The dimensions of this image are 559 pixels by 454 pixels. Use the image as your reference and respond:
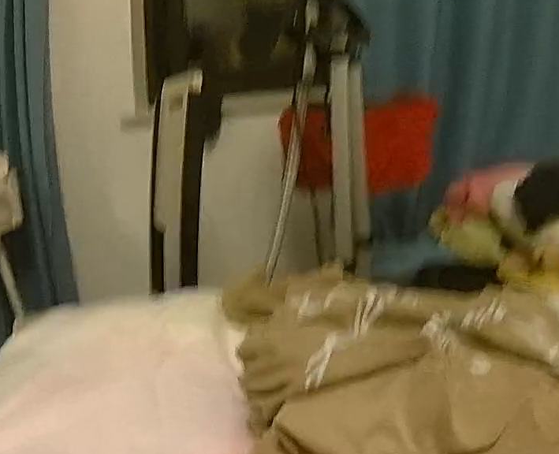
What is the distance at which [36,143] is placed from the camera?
1.755 metres

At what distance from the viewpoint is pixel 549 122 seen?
1458 millimetres

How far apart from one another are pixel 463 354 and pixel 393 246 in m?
1.086

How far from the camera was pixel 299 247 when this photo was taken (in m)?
1.625

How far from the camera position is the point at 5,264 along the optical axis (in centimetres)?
166.5

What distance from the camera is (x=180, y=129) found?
124.8 centimetres

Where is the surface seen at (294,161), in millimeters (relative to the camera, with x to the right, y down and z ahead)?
(28, -137, 1203)

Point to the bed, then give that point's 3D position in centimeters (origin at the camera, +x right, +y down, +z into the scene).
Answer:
(76,414), at (-17.5, 14.7, 45.0)

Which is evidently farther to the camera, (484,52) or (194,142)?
(484,52)

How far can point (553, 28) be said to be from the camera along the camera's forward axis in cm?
140.3

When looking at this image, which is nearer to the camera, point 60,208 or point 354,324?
point 354,324

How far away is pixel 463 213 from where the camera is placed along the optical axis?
4.472 ft

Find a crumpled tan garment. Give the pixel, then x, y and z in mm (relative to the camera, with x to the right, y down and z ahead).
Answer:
(430, 407), at (93, 110, 336)

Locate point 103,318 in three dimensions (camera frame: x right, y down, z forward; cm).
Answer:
(-19.6, 9.2, 61.8)

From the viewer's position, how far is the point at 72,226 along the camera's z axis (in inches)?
74.55

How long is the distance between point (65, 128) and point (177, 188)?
2.353 feet

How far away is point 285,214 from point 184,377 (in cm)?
72.3

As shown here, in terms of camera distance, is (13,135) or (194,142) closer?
(194,142)

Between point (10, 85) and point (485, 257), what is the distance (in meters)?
1.547
